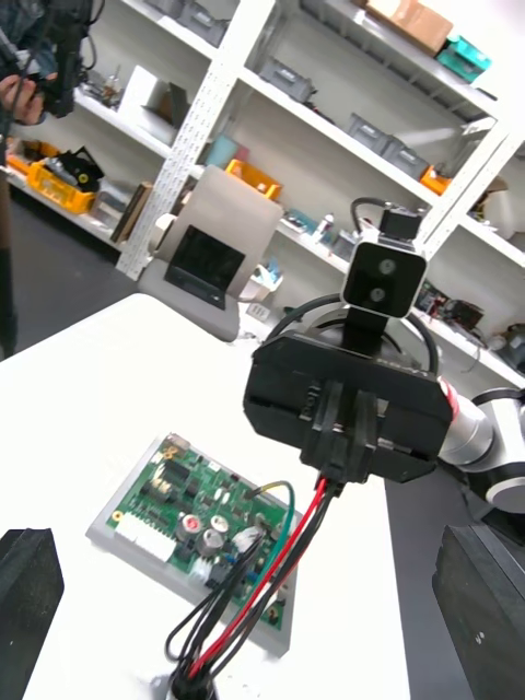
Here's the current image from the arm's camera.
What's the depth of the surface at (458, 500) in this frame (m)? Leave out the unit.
2.605

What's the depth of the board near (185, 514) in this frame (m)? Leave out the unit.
0.411

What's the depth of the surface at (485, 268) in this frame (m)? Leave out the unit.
2.719

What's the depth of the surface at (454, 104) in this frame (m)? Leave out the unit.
2.318

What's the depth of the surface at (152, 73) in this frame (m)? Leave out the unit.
2.560

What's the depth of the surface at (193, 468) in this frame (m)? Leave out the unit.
0.466

